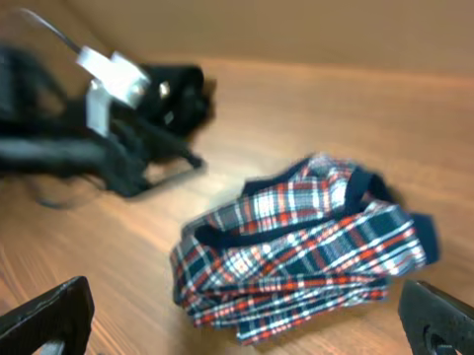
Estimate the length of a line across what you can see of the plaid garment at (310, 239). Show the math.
True span ~ 24.4 cm
Edge pixels: (174, 286), (401, 209)
Span in pixels = sqrt((401 - 174)**2 + (286 - 209)**2) = 240 px
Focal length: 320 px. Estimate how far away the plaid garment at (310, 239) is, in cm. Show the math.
Depth = focal length * true span / span in pixels = 320 * 24.4 / 240 = 32.5 cm
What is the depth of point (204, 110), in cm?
57.2
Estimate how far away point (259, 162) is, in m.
0.487
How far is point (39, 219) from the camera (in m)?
0.665
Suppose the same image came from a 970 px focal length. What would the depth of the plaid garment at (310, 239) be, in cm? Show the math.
Depth = focal length * true span / span in pixels = 970 * 24.4 / 240 = 98.6 cm
